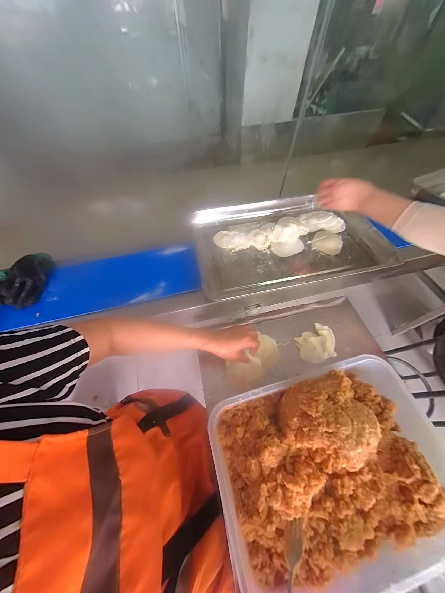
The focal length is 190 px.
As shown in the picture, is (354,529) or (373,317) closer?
(354,529)

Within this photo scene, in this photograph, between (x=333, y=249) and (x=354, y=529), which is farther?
(x=333, y=249)

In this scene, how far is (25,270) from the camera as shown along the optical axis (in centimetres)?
56.0

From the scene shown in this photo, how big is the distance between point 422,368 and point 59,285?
1653mm

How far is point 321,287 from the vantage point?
61.4 cm

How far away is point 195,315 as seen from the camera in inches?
22.82

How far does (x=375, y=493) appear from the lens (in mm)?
312

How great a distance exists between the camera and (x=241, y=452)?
34.7 centimetres

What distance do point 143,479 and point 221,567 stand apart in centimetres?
31.9

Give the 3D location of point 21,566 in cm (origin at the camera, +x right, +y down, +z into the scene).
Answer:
(-14.1, 18.9, 13.5)

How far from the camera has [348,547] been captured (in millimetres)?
285

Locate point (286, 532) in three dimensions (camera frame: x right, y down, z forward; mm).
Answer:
(100, 369, 300)

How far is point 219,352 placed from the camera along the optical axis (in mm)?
406

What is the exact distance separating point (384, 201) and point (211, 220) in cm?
49.6

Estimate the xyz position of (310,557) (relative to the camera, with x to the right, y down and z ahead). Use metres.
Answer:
(0.131, 0.387, 0.285)

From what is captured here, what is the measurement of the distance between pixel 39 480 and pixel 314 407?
336 millimetres

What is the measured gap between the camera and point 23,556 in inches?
5.41

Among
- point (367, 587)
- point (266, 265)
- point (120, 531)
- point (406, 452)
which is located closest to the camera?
point (120, 531)

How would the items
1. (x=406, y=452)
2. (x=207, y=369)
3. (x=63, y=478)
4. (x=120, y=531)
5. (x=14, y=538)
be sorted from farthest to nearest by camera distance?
1. (x=207, y=369)
2. (x=406, y=452)
3. (x=120, y=531)
4. (x=63, y=478)
5. (x=14, y=538)

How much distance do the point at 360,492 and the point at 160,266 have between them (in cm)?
66.8

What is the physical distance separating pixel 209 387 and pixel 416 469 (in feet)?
1.272

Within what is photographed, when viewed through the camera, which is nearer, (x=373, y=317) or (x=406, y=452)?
(x=406, y=452)

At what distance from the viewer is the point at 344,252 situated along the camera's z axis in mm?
615
